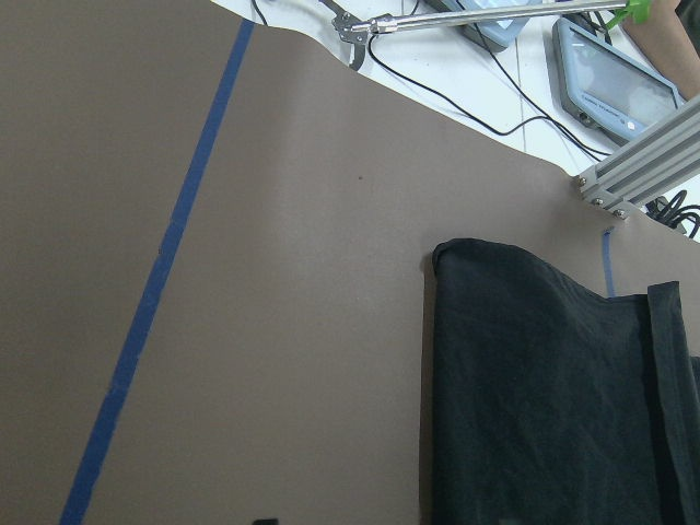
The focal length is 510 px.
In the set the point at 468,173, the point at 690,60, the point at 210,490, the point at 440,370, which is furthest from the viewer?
the point at 690,60

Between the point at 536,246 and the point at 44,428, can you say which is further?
the point at 536,246

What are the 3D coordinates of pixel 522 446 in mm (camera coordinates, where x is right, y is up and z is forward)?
(123, -130, 365)

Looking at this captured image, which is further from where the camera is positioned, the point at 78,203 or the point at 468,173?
the point at 468,173

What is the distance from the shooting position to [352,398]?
327 mm

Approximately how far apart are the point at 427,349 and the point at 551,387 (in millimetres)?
116

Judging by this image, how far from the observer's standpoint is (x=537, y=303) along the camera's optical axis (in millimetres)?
434

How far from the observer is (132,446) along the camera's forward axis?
10.30 inches

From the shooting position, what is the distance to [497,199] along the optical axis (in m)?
0.477

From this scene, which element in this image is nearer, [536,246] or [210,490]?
[210,490]

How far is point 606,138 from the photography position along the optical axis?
0.825m

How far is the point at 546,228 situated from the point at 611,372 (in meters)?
0.144

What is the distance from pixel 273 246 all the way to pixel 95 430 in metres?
0.153

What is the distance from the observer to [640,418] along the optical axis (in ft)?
1.426

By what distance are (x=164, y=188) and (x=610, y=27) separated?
1.004m

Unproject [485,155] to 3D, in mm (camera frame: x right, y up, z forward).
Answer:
(131, 107, 497)

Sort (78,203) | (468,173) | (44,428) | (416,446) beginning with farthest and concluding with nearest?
(468,173) → (416,446) → (78,203) → (44,428)

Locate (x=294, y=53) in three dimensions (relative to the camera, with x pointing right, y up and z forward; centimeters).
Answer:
(-4.8, 18.1, 43.4)

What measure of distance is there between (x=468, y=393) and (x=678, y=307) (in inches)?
10.62

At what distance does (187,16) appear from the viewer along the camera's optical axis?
399mm

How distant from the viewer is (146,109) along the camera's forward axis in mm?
348

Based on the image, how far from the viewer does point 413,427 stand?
33.9cm

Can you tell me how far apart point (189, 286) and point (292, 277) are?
0.224 ft
